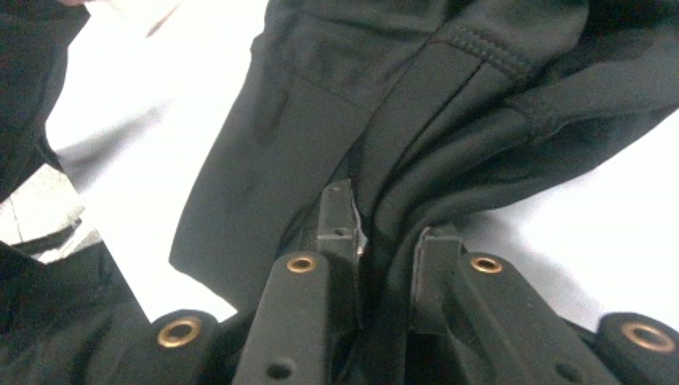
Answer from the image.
How far is it from point (489, 308) over to point (412, 312) in centimeters? Answer in JSON.
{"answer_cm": 3.0}
Measure how far point (532, 63) and point (40, 186) are from each other. (Unit: centimeters) Answer in JSON.
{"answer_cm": 175.0}
What is the Euclidean distance between point (561, 77) and point (442, 127) in centimeters? Answer in JSON.
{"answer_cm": 3.3}
Work out how far point (412, 312) is from the camera's viewpoint. (Unit: centimeters) Answer in JSON.
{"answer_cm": 8.6}
